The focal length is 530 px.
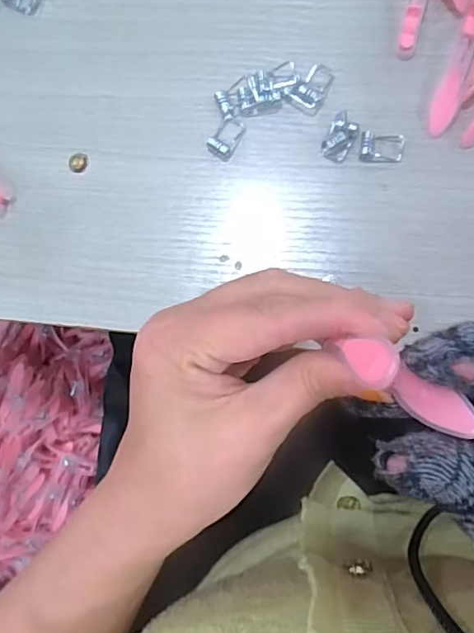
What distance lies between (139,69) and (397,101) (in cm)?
15.1

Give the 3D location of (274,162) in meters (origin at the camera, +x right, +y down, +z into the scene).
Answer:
(0.021, -0.086, 0.294)

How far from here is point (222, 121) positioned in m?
0.30

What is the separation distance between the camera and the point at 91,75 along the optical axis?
1.030 ft

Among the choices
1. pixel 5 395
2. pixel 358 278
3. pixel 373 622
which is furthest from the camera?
pixel 5 395

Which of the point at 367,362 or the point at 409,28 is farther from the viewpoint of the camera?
the point at 409,28

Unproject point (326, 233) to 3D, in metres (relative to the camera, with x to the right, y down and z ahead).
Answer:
(0.049, -0.045, 0.288)

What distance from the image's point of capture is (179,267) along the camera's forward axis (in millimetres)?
296

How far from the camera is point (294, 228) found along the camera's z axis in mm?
289

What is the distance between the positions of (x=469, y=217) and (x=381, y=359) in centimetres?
14.9

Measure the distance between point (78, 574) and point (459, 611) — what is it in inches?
6.09

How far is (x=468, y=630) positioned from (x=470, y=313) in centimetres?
14.1

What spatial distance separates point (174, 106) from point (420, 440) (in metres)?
0.23

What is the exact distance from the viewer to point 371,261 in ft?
0.93

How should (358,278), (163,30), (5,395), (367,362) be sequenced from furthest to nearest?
1. (5,395)
2. (163,30)
3. (358,278)
4. (367,362)

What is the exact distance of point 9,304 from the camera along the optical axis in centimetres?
30.4

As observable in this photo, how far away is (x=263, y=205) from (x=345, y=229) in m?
0.05

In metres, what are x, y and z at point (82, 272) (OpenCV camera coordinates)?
(-0.088, -0.025, 0.303)

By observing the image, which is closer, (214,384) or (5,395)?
(214,384)

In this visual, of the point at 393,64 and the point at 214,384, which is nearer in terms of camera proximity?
the point at 214,384

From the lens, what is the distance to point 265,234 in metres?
0.29

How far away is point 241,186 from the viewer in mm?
295

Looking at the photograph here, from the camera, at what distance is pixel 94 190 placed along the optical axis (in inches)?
12.06
